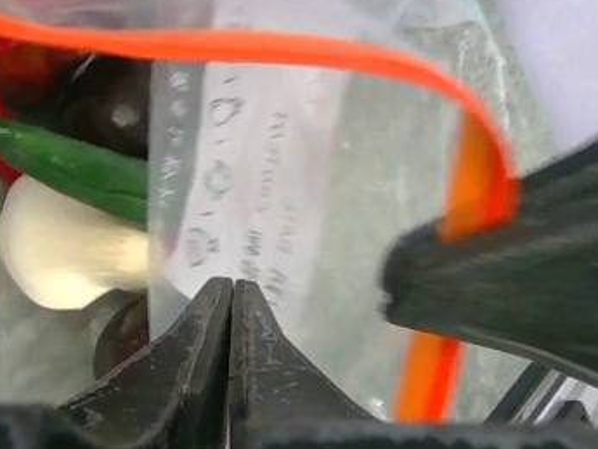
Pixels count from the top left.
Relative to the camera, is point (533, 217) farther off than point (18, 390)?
no

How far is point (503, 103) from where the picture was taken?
57.5 cm

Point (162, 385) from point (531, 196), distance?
7.0 cm

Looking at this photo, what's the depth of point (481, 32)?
57.5 cm

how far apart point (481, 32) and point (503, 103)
6.3 cm

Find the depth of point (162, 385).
8.5 cm

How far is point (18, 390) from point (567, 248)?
23.6 cm

